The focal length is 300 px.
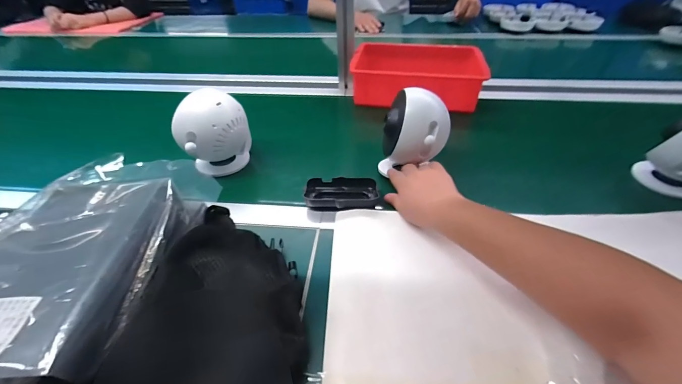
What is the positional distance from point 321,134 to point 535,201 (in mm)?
619

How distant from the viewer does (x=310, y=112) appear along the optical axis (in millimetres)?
841

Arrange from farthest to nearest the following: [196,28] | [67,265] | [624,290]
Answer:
[196,28] → [67,265] → [624,290]

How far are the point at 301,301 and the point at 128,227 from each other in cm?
19.0

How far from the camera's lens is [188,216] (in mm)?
359

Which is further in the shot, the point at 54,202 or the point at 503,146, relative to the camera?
the point at 503,146

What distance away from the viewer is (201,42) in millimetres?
1553

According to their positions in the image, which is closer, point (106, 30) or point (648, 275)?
point (648, 275)

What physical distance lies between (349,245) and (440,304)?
13.0cm

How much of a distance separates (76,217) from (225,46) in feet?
4.868

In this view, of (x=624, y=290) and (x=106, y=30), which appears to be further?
(x=106, y=30)

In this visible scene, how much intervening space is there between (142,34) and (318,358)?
1510mm

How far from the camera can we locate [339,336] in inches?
12.34

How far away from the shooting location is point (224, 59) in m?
1.603

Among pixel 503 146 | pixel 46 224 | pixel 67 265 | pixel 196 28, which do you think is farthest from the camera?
pixel 196 28

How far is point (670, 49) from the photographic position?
41.43 inches

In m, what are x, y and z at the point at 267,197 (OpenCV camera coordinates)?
(-0.224, 0.016, 0.927)

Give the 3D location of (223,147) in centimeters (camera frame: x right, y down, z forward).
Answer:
(-18.8, -7.1, 48.7)

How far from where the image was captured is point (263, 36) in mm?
1445

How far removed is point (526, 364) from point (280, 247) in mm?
284

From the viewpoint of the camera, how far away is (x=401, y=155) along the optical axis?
450mm

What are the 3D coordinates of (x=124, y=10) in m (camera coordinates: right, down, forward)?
(-0.903, -0.756, 1.268)

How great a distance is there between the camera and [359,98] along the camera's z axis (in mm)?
693
